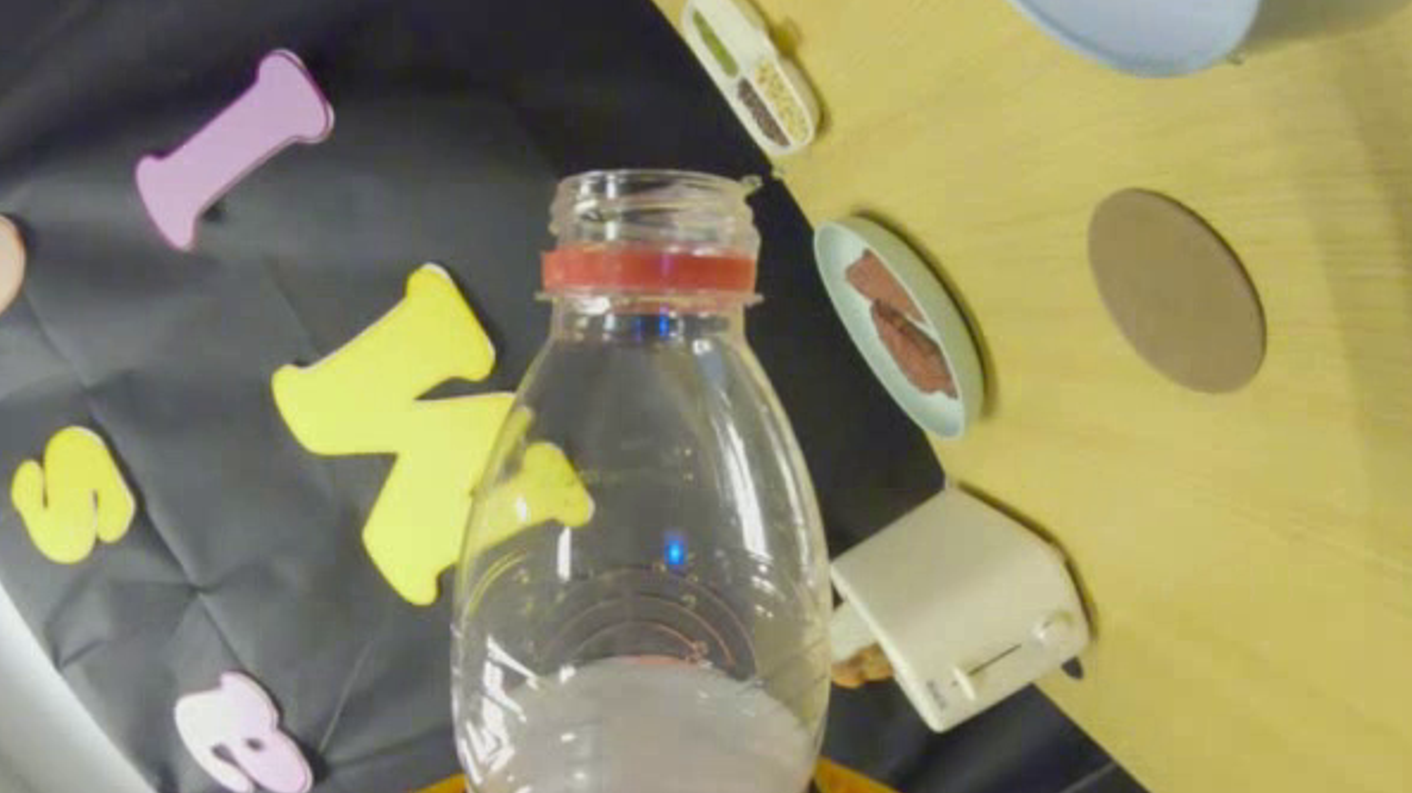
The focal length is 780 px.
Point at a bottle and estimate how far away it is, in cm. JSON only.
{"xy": [639, 617], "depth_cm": 9.8}
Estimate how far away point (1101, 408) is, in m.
0.348
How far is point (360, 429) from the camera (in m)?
0.816
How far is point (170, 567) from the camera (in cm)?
90.4
